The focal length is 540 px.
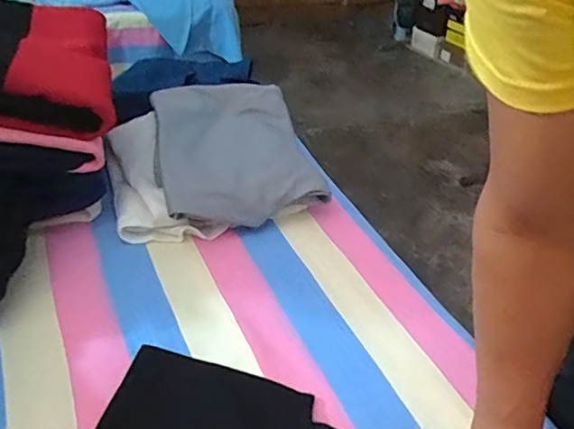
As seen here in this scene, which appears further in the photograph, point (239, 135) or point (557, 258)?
point (239, 135)

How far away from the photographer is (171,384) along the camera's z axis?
49.3 centimetres

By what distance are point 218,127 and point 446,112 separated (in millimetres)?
1576

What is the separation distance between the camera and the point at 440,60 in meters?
2.470

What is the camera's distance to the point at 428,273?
1.462 m

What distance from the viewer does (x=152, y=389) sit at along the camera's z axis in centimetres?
48.7

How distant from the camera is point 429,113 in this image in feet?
7.034

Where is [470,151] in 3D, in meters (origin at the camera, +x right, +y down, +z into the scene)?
(0.638, -0.218, 1.894)

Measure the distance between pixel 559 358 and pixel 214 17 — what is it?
1.476 meters

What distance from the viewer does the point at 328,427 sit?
1.546 feet

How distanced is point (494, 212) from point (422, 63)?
7.373 feet

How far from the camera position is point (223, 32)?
5.347 feet

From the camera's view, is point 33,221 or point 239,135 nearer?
point 33,221

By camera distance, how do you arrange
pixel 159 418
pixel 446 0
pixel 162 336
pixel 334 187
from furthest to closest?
pixel 446 0
pixel 334 187
pixel 162 336
pixel 159 418

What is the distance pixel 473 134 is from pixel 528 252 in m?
1.731

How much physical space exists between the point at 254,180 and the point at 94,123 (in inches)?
8.11

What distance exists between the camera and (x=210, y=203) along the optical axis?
65.6 centimetres

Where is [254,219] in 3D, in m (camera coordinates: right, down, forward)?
(-0.040, 0.006, 0.674)

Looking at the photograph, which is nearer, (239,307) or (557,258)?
(557,258)

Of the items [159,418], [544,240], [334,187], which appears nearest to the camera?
[544,240]

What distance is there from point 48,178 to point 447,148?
1.571m

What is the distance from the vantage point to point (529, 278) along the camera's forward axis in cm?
36.2

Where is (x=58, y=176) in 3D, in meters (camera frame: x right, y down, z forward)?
(-0.253, -0.042, 0.604)
